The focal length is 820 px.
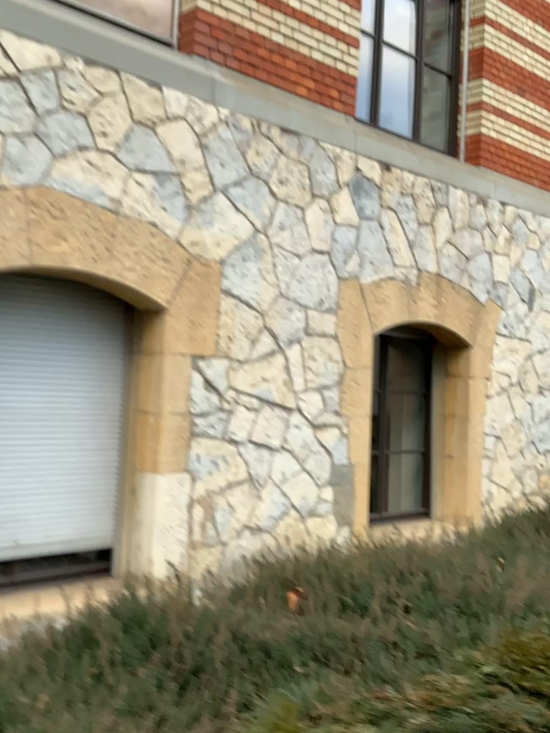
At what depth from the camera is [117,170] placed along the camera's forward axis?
4505mm

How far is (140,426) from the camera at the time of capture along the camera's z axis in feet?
16.0

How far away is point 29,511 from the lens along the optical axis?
457cm

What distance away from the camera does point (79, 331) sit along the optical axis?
4789 millimetres

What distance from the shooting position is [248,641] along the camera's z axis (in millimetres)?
3043

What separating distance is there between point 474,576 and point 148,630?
1531 millimetres

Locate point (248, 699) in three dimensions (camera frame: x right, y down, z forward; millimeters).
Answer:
(-85, 1040, 2618)

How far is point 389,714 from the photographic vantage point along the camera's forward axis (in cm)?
147

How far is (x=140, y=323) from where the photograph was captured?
4903 mm

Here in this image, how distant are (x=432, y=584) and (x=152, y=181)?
266cm

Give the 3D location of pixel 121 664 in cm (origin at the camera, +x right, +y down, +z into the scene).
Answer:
(-55, 106, 294)

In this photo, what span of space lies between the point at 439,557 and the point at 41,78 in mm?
3171

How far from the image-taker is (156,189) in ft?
15.5

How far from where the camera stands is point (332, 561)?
4.17 meters

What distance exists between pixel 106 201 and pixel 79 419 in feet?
4.25

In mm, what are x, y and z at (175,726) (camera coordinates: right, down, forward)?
(-297, 1066, 2476)
